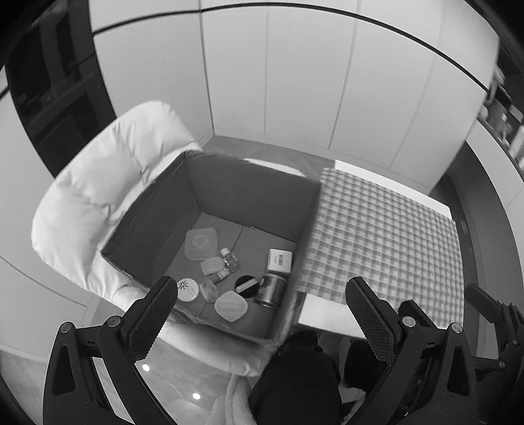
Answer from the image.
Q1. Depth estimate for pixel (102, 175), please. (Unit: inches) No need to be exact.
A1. Depth: 14 inches.

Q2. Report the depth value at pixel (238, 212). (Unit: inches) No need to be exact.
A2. 20 inches, roughly.

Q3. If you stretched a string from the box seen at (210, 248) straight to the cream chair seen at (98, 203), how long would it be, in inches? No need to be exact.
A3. It comes to 12 inches.

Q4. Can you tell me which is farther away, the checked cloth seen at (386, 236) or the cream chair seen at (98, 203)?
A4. The checked cloth.

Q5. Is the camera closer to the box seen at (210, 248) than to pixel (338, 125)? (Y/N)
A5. Y

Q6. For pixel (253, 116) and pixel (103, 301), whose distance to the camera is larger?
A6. Probably pixel (253, 116).

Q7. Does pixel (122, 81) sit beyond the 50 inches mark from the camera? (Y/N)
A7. N

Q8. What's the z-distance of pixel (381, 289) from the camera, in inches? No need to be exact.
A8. Depth: 16 inches.

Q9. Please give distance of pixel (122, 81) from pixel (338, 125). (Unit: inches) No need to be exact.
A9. Close to 48 inches.

